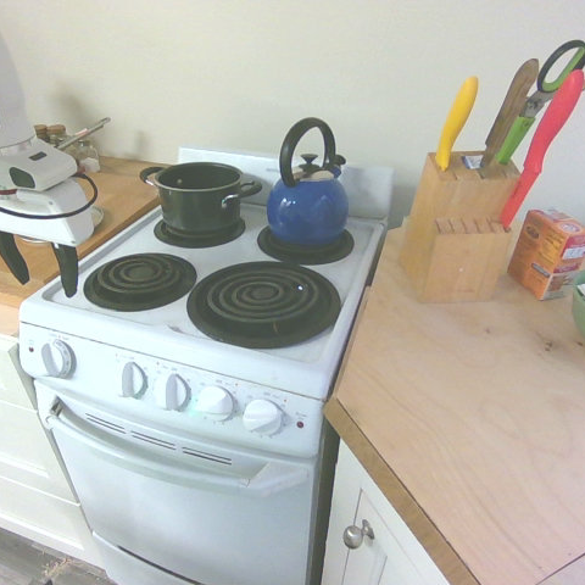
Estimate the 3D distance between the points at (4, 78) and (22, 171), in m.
0.097
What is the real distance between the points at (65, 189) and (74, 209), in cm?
2.5
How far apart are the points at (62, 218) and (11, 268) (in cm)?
17.3
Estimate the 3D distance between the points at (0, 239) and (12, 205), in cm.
7.9
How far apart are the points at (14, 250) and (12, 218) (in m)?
0.077
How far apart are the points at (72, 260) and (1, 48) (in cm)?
25.8
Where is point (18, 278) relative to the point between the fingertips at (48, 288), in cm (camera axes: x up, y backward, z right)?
1.4, 0.4, -4.1
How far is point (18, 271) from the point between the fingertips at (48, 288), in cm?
4.7
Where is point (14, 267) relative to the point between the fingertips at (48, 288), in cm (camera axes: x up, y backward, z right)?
2.9, 1.5, -4.2
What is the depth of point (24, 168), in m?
0.532
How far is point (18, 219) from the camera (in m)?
0.602
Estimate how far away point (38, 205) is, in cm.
57.7
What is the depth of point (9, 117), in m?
0.527
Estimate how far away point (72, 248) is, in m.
0.631
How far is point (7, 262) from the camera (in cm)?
67.1
